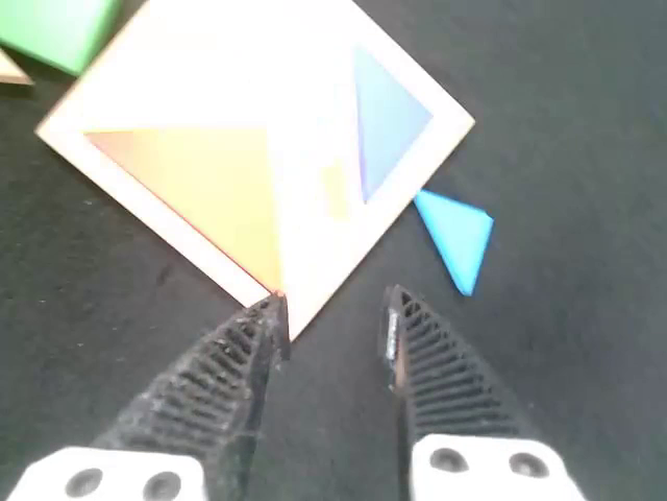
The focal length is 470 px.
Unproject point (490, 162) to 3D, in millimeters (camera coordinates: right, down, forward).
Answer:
(72, -36, 210)

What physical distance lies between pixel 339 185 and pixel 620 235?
13.4 centimetres

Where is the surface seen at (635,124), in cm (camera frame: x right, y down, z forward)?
(14.3, -5.5, 22.0)

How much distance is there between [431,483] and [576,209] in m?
0.18

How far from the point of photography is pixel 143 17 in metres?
0.19

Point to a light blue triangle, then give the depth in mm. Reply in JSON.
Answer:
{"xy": [459, 235], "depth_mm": 200}

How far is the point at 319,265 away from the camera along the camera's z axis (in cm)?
19.4

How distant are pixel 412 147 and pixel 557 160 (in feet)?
0.23

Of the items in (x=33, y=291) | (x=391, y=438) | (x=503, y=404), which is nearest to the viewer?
(x=503, y=404)

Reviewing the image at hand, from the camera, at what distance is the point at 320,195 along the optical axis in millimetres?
195

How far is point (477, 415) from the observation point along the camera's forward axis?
0.288 feet

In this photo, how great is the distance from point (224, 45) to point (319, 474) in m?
0.18

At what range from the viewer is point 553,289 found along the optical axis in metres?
0.21

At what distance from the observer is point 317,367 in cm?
19.9

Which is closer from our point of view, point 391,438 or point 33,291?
point 33,291

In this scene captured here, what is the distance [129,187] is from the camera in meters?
0.18

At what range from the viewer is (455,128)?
205 millimetres

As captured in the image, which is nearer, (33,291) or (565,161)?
(33,291)
